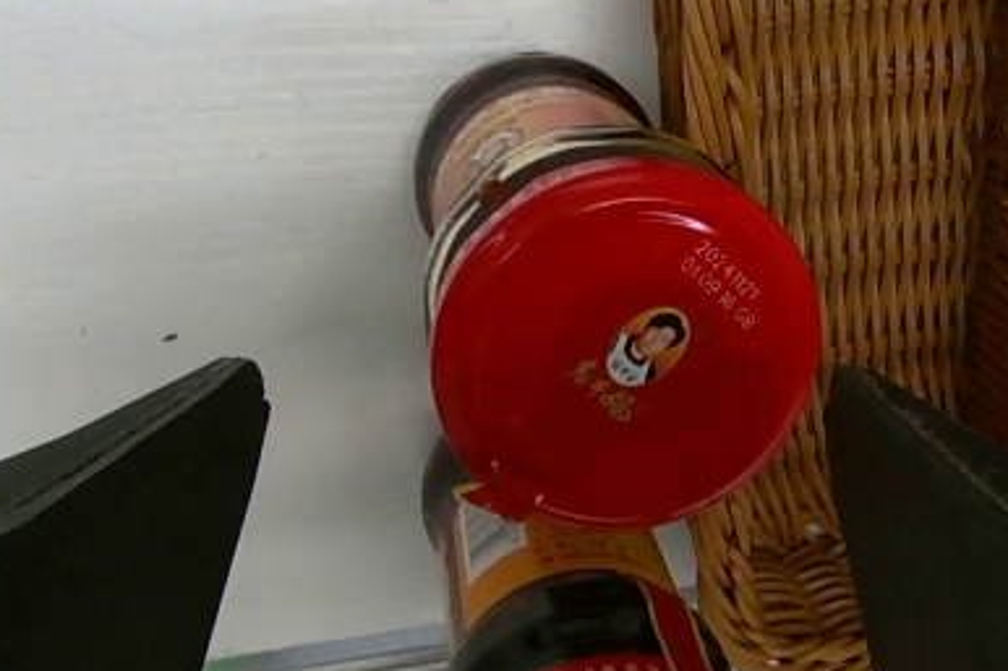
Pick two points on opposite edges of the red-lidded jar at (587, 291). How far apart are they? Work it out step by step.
True size ≈ 6.3 cm
Edges: (426, 304), (809, 275)
Apparent size = sqrt((809 - 426)^2 + (304 - 275)^2) = 384 px
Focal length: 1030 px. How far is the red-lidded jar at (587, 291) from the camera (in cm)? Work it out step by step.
Distance from the camera = focal length * true size / apparent size = 1030 * 6.3 / 384 = 16.9 cm
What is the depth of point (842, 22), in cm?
28.7
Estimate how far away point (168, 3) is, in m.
0.26
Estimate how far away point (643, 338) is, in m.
0.17
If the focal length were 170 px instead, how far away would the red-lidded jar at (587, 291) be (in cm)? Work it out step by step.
Distance from the camera = focal length * true size / apparent size = 170 * 6.3 / 384 = 2.8 cm
